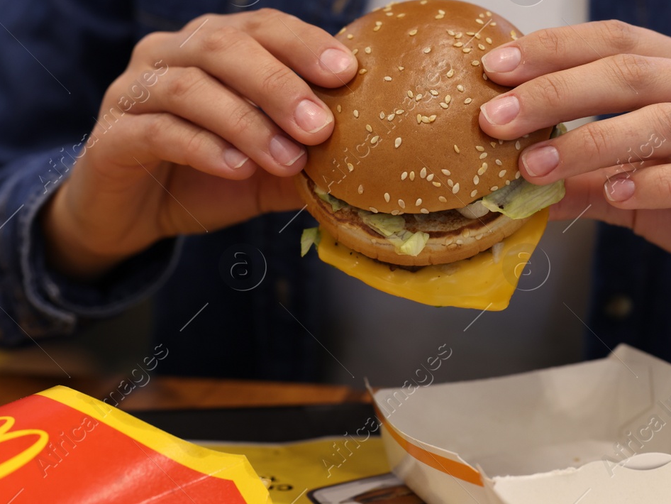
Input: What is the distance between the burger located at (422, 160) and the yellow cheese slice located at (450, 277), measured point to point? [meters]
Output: Roughly 0.045 m
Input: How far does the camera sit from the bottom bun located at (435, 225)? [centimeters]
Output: Roughly 38.5 cm
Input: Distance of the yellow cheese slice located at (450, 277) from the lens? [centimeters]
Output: Roughly 38.4 cm
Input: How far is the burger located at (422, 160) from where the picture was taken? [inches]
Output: Roughly 14.5 in
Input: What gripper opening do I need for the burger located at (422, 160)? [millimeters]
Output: Roughly 103 mm
